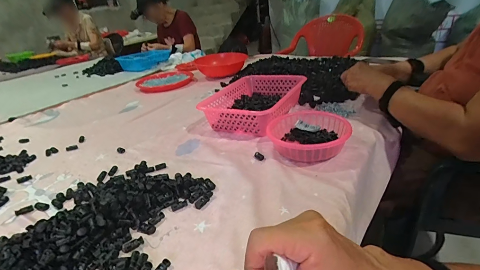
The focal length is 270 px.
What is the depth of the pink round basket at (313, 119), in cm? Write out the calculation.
Opposite edges: (266, 133), (352, 133)
Real span ≈ 18.8 cm
Apparent span = 352 - 266 = 86 px
Depth = focal length · real span / apparent span = 270 · 18.8 / 86 = 59.0 cm
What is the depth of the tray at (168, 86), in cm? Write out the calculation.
Opposite edges: (135, 86), (193, 77)
Real span ≈ 26.8 cm
Apparent span = √((193 - 135)² + (86 - 77)²) = 59 px
Depth = focal length · real span / apparent span = 270 · 26.8 / 59 = 122.6 cm
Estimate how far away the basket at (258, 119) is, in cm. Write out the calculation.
Opposite edges: (196, 105), (295, 105)
Real span ≈ 28.1 cm
Apparent span = 295 - 196 = 99 px
Depth = focal length · real span / apparent span = 270 · 28.1 / 99 = 76.6 cm
